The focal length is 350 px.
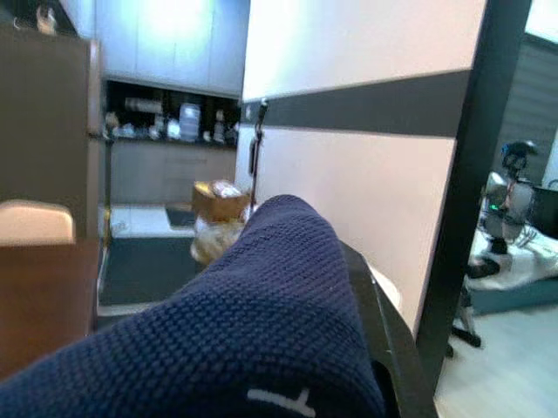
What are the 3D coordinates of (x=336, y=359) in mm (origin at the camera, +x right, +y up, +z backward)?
(11, -30, -68)

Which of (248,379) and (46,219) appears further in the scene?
(46,219)

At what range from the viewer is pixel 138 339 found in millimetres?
68

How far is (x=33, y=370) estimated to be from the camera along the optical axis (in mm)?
72

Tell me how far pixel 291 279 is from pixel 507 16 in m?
1.171

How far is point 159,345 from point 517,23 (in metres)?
1.217

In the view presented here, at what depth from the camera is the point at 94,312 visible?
608 mm

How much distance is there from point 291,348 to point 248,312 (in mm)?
11

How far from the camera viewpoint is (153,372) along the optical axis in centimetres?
6.3

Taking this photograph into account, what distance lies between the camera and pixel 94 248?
0.865 meters

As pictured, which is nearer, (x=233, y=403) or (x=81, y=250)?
(x=233, y=403)

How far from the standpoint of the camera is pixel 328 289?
0.066m

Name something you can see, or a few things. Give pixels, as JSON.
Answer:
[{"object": "navy cloth", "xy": [219, 340]}]

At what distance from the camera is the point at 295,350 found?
2.58 inches

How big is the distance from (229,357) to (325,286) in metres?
0.022

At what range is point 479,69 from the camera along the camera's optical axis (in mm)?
950

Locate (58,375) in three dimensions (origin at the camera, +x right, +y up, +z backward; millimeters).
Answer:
(-43, -33, -67)
